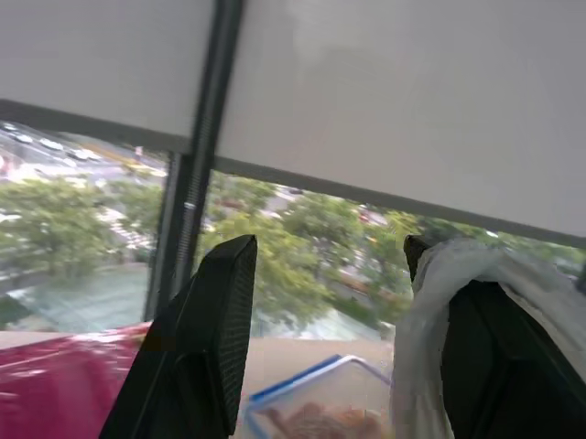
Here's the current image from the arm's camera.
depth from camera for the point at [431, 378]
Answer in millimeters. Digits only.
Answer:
81
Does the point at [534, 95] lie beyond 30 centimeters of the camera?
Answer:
Yes
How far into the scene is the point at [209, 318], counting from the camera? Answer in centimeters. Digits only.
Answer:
6.3
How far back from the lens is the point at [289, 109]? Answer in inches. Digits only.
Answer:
27.5
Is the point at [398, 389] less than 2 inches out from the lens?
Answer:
No
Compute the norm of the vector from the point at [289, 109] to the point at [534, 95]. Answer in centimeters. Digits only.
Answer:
58.8
